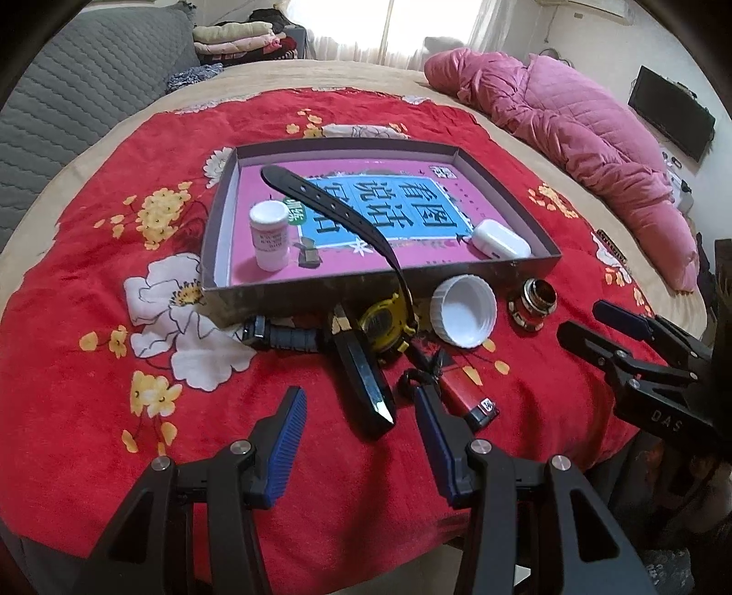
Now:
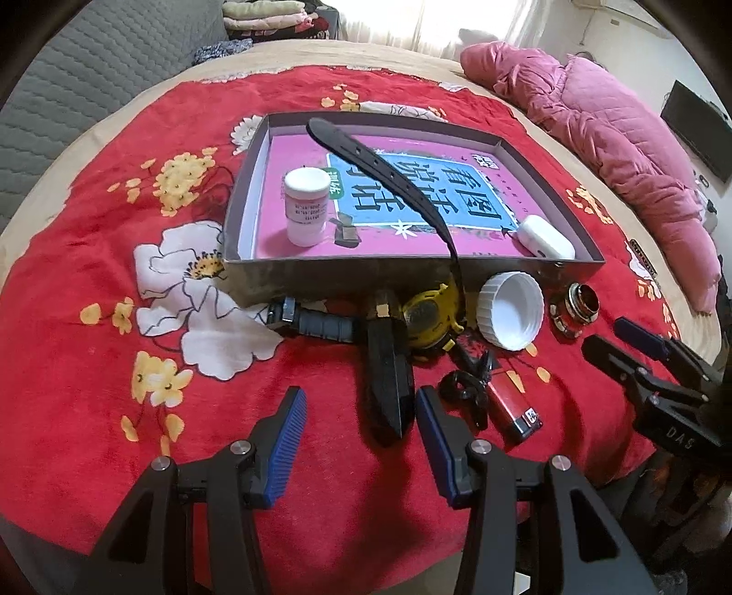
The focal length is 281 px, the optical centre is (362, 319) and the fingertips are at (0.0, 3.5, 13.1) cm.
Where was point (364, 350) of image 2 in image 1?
[334, 357]
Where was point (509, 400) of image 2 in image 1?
[464, 392]
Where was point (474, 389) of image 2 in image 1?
[430, 385]
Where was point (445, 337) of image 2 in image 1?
[399, 340]
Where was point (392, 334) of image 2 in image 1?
[358, 341]
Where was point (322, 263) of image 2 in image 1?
[287, 285]
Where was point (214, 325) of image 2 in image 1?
[198, 344]
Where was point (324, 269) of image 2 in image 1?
[289, 290]
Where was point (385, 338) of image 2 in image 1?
[352, 346]
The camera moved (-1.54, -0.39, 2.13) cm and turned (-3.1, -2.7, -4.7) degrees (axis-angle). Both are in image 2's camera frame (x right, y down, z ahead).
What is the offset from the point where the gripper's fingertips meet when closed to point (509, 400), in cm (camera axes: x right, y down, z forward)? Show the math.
Same point in image 1: (464, 392)
Lens distortion: too large to triangulate
Depth by eye: about 13.4 cm
Right of the camera: about 8.0 cm
Down from the camera: about 4.4 cm
Offset = (right, down, depth) - fingertips = (8.0, 4.4, 13.4) - (0.0, 3.5, 13.1) = (8.0, 0.9, 0.3) cm
Between the fingers? no
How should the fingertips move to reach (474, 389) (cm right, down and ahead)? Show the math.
Same point in image 1: (430, 385)
Lens distortion: too large to triangulate
Depth by eye: about 12.9 cm
Right of the camera: about 5.5 cm
Down from the camera: about 3.5 cm
Offset = (right, down, depth) - fingertips = (5.5, 3.5, 12.9) - (0.0, 3.5, 13.1) = (5.5, 0.0, -0.2) cm
Between the fingers? no
